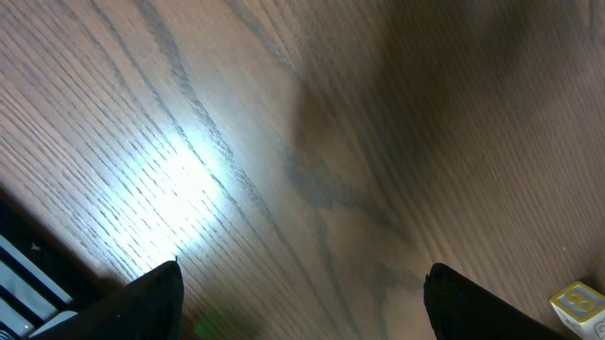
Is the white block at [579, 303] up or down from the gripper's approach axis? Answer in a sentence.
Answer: For pointing at the white block at [579, 303], the required vertical shift in the tool frame is down.
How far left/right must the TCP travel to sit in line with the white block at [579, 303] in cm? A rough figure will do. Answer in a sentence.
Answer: The off-center distance of the white block at [579, 303] from the gripper centerline is 22 centimeters to the right.
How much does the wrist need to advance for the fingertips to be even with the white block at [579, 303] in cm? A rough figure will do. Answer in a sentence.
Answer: To be level with the white block at [579, 303], the gripper must still advance 10 centimeters.
